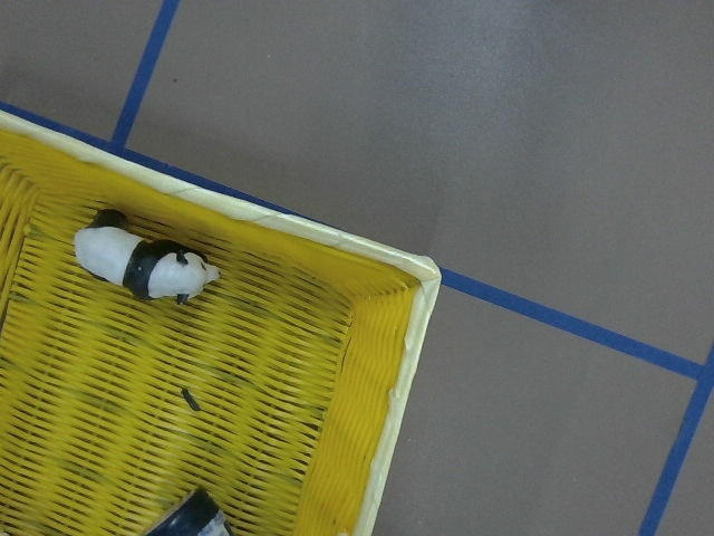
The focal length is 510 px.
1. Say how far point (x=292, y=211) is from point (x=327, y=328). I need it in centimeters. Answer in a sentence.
Point (x=292, y=211) and point (x=327, y=328) sit about 7.7 cm from each other.
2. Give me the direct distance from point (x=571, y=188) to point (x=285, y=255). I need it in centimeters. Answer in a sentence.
Measured point to point, point (x=571, y=188) and point (x=285, y=255) are 18.3 cm apart.
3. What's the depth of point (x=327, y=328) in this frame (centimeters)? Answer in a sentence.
Seen from the camera, point (x=327, y=328) lies at a depth of 31.6 cm.
